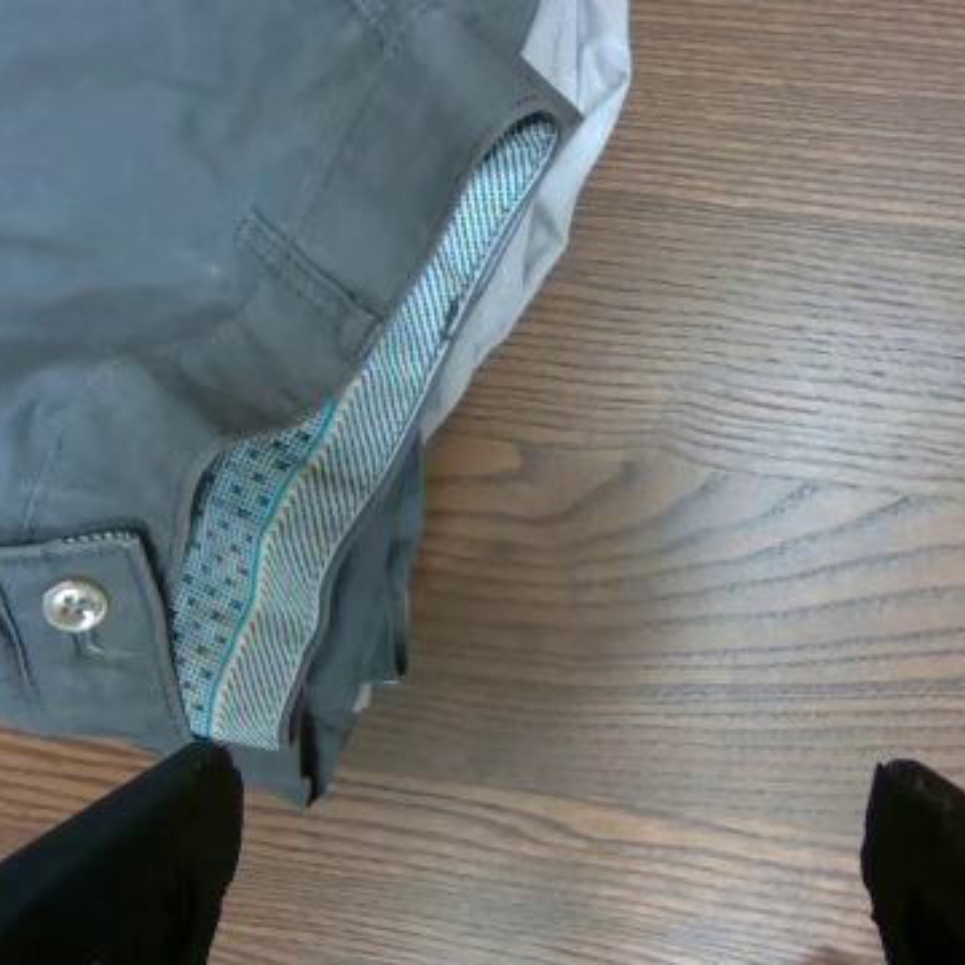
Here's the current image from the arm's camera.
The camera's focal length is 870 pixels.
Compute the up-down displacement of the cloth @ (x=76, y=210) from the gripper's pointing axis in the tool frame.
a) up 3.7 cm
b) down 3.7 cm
a
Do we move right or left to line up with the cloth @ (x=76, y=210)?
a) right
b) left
b
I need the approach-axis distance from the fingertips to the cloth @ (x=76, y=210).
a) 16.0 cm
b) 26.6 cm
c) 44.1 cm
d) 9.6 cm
a
